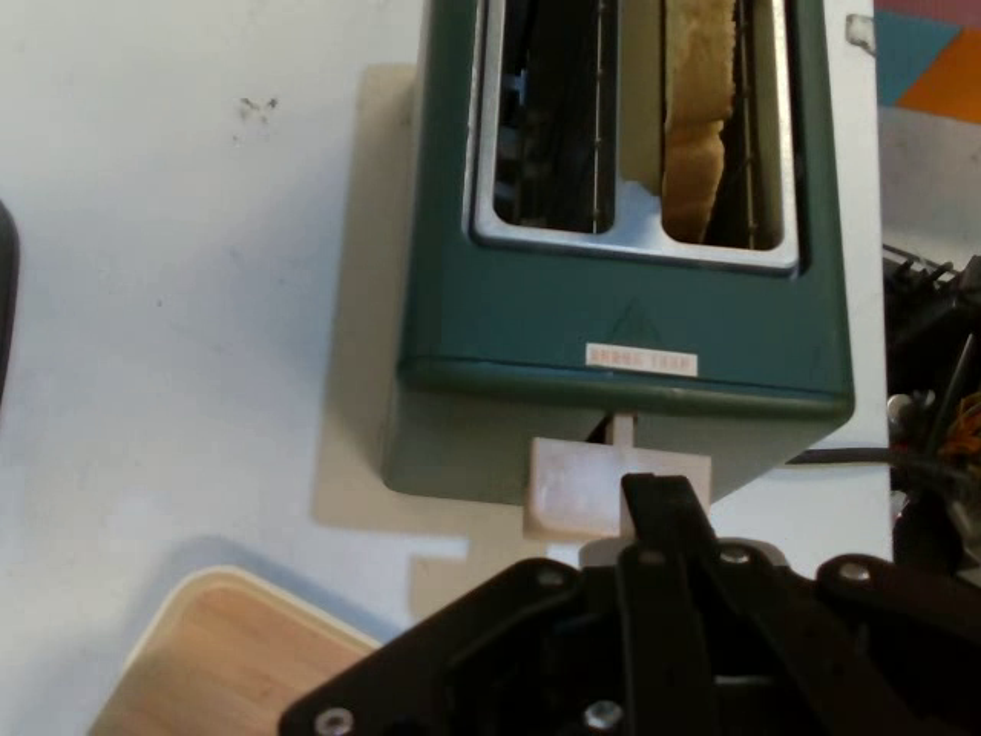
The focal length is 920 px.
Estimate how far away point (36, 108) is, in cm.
41.9
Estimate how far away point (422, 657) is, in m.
0.117
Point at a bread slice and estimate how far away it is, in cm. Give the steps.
Position in the image: (699, 29)
Endpoints: (665, 121), (723, 122)
Apparent span = sqrt((723 - 665)^2 + (122 - 121)^2) = 58 px
Physical span ≈ 1.5 cm
Depth = focal length * physical span / apparent span = 920 * 1.5 / 58 = 23.8 cm
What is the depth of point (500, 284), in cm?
24.8
